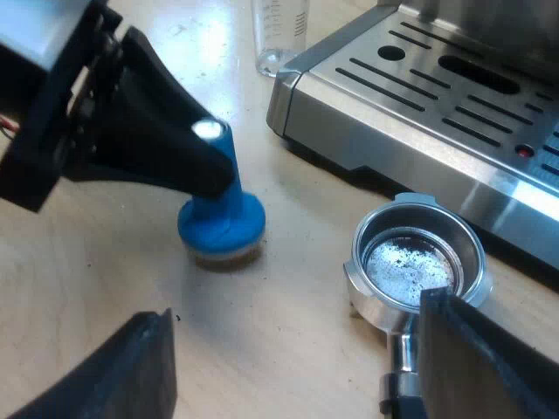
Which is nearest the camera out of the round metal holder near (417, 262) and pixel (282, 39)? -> the round metal holder near (417, 262)
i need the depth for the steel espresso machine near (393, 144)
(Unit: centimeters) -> 31.4 cm
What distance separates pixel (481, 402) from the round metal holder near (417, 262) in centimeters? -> 17.6 cm
